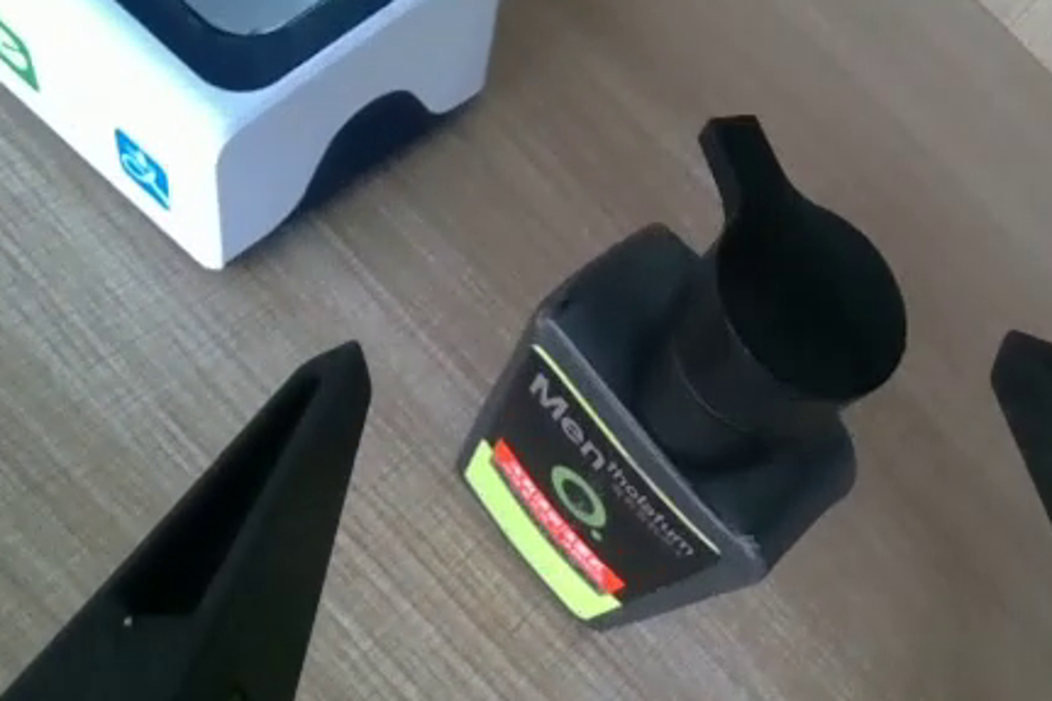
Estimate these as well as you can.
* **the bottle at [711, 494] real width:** 6.0 cm
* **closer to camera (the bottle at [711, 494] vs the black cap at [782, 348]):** the black cap
